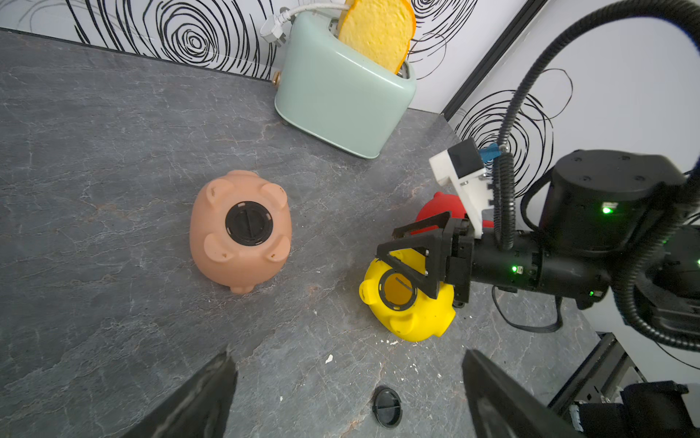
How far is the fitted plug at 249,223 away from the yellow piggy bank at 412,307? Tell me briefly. Around 19.8 cm, point to point.
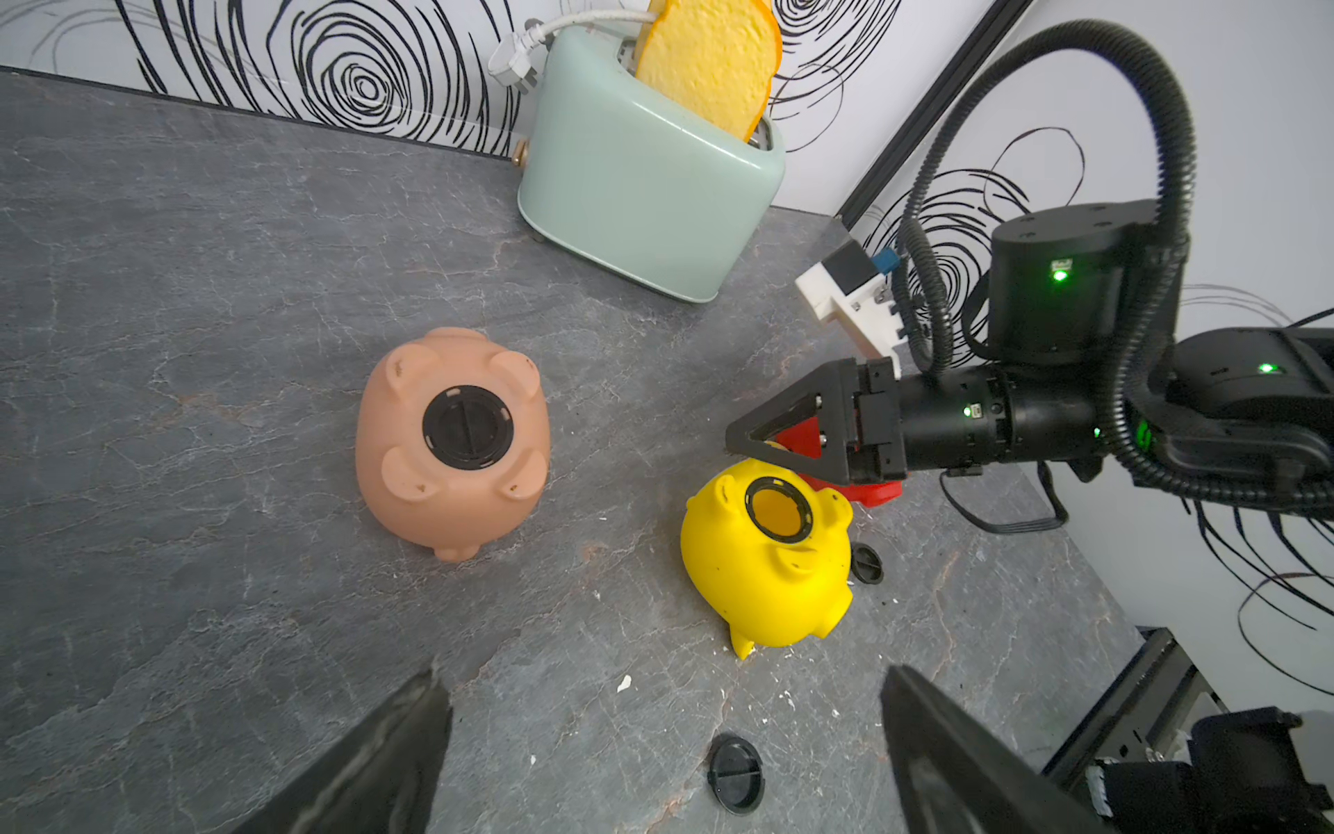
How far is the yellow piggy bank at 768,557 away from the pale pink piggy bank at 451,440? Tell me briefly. Around 18.7 cm, point to point.
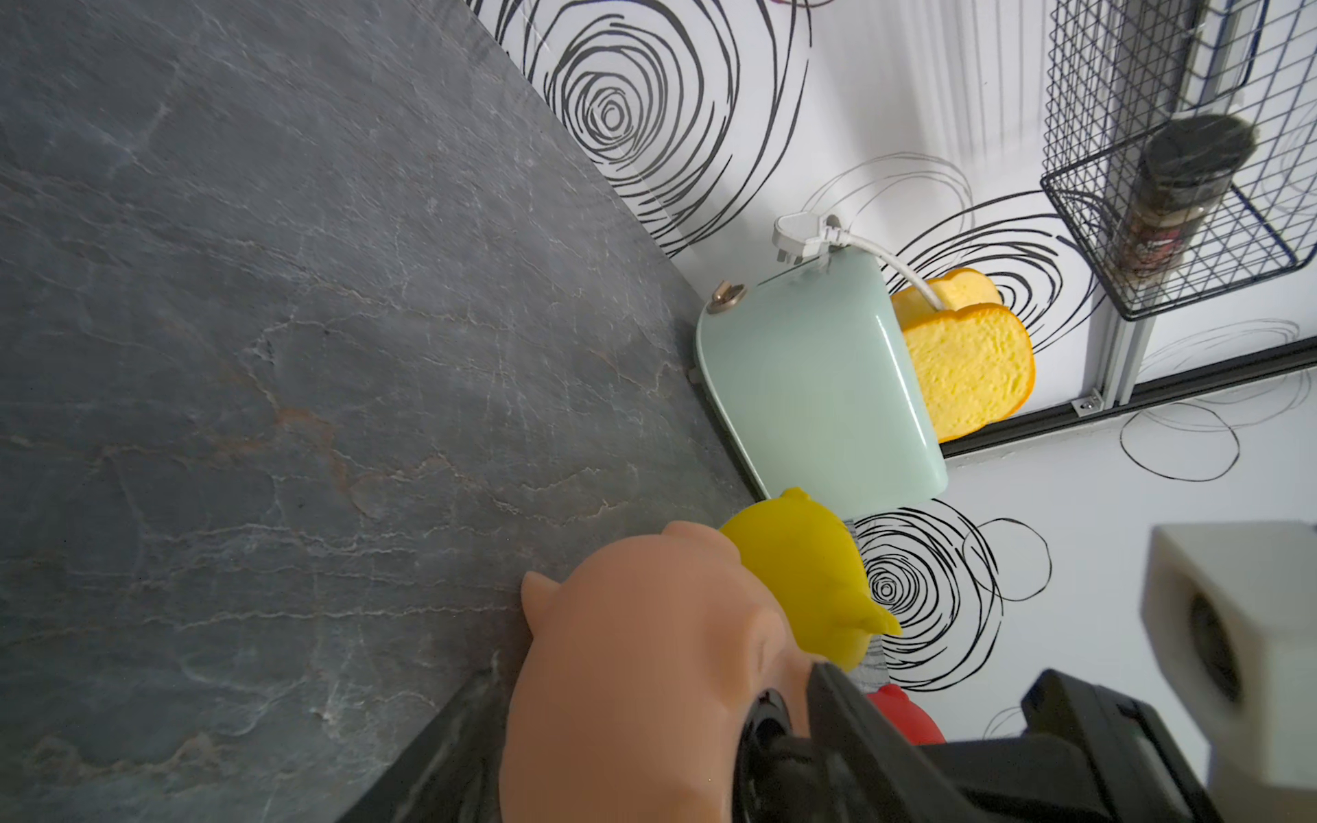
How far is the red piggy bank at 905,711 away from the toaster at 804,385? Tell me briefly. Around 26.9 cm, point to point.
